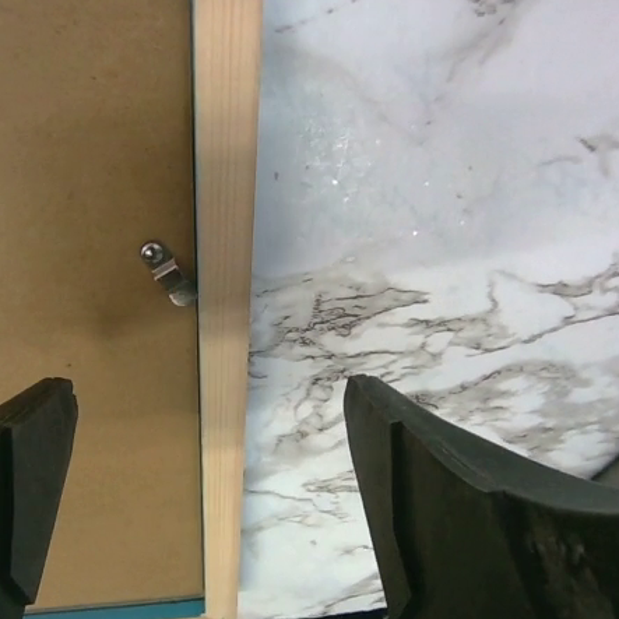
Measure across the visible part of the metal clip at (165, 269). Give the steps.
Actual size ≈ 2.2 cm
Edge pixels: (147, 244), (191, 304)
Size in pixels = sqrt((191 - 147)^2 + (304 - 244)^2) = 74 px
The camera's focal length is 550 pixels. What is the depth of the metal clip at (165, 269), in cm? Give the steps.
Depth = focal length * actual size / size in pixels = 550 * 2.2 / 74 = 16.4 cm
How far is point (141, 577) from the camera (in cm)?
24.1
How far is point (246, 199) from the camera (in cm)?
14.5
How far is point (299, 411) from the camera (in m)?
0.210
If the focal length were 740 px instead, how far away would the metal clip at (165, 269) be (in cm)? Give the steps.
Depth = focal length * actual size / size in pixels = 740 * 2.2 / 74 = 22.0 cm
